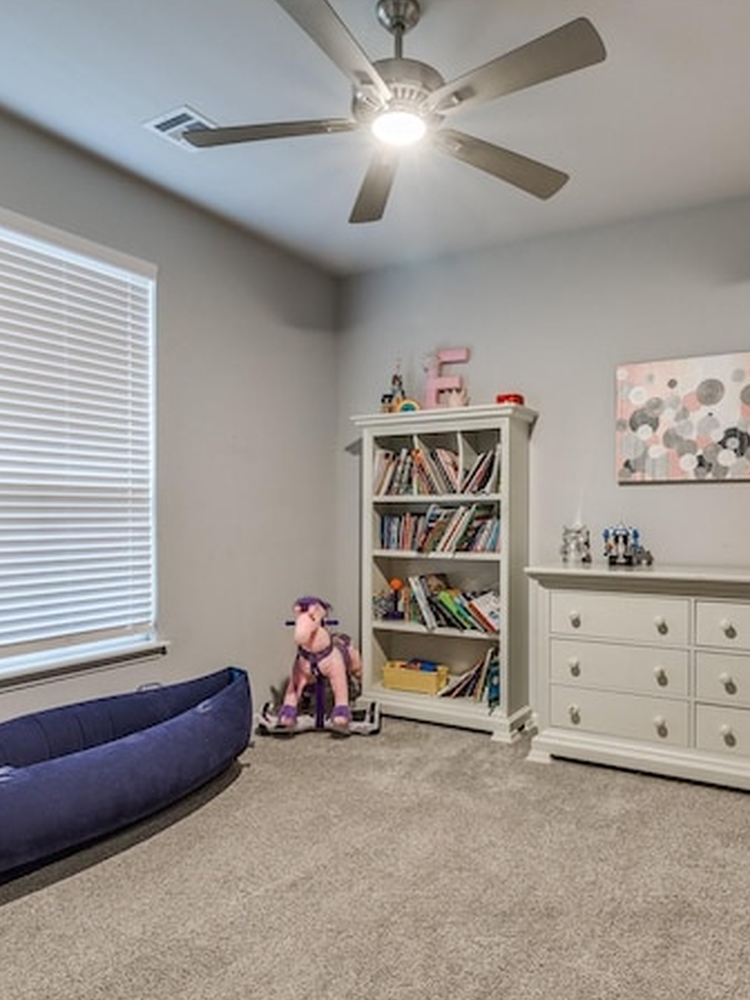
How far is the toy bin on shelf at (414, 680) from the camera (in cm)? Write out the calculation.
Endpoints: (382, 673), (447, 682)
Actual span ≈ 34.8 cm
Apparent span = √((447 − 382)² + (682 − 673)²) = 66 px
Focal length ≈ 670 px
Depth = focal length × actual span / apparent span = 670 × 34.8 / 66 = 353.3 cm
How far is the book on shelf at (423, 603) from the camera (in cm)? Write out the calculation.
Endpoints: (413, 575), (432, 631)
Actual span ≈ 31.1 cm
Apparent span = √((432 − 413)² + (631 − 575)²) = 59 px
Depth = focal length × actual span / apparent span = 670 × 31.1 / 59 = 353.2 cm
